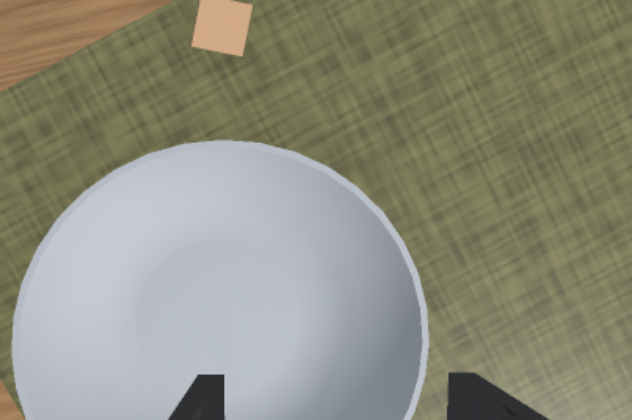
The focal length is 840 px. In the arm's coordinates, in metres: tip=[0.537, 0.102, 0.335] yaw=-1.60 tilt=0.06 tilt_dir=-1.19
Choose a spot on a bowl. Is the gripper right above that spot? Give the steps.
Bowl: pixel (232, 303)
Spot straight below the gripper: (235, 173)
Gap right in the image ≈ 0.000 m
Gap up in the image ≈ -0.066 m
Image right, in the arm's axes = (cos(yaw), sin(yaw)) = (cos(-1.60), sin(-1.60)) = (-0.029, -1.000)
Image up, in the arm's axes = (-sin(yaw), cos(yaw)) = (1.000, -0.029)
Move = gap right × image right + gap up × image up = 0.000 × (-0.029, -1.000) + (-0.066) × (1.000, -0.029) = (-0.066, 0.002) m
Goal = tip + move = (0.537, 0.102) + (-0.066, 0.002) = (0.471, 0.104) m
Length of the move = √((-0.066)² + 0.002²) = 0.066 m
Lined up (within 0.02 m)? 0.066 ≥ 0.02, so no
